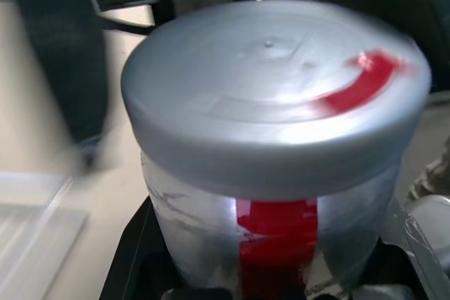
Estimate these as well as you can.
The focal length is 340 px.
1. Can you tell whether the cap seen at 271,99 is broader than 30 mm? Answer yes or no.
yes
